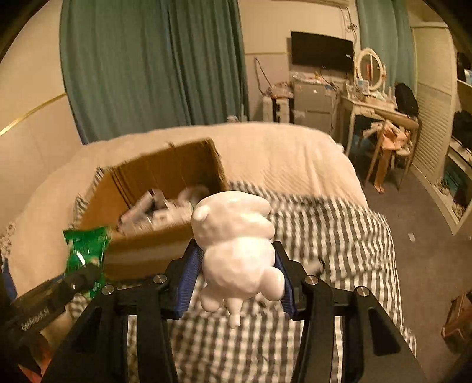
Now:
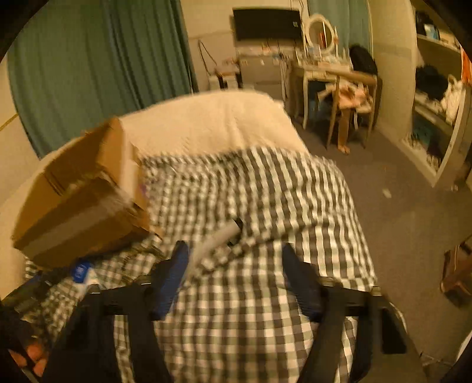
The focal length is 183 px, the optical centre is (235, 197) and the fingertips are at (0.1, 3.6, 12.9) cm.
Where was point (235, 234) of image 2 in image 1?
[316, 271]
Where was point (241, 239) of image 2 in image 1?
[321, 275]
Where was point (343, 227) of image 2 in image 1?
[388, 272]
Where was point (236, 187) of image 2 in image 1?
[318, 231]
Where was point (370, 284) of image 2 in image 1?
[400, 314]
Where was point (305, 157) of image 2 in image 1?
[368, 213]
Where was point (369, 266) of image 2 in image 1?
[399, 302]
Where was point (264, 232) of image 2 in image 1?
[339, 272]
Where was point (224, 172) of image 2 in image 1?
[306, 214]
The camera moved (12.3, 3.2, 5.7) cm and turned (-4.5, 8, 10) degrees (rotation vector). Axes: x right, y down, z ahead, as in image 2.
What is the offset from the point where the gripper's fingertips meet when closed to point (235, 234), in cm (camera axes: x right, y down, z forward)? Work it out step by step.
Same point in image 1: (316, 271)
Lens distortion: too large to triangulate
Depth ~ 25.0 cm
Right of the camera = (x - centre x) * depth / focal length = (235 - 235) * 25.0 / 183 = 0.0 cm
Down from the camera = (y - centre y) * depth / focal length = (234 - 197) * 25.0 / 183 = 5.1 cm
From the fingertips = (right, down, depth) - fingertips = (0.0, 5.1, 25.0) - (0.1, 3.6, 12.9) = (-0.1, 1.5, 12.1) cm
Between the fingers? no
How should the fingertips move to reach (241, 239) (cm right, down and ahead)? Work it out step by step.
Same point in image 1: (321, 275)
Lens distortion: too large to triangulate
Depth ~ 24.5 cm
Right of the camera ~ 0.7 cm
Down from the camera ~ 5.8 cm
From the fingertips = (right, down, depth) - fingertips = (0.7, 5.8, 24.5) - (0.1, 3.6, 12.9) = (0.6, 2.2, 11.6) cm
Between the fingers? no
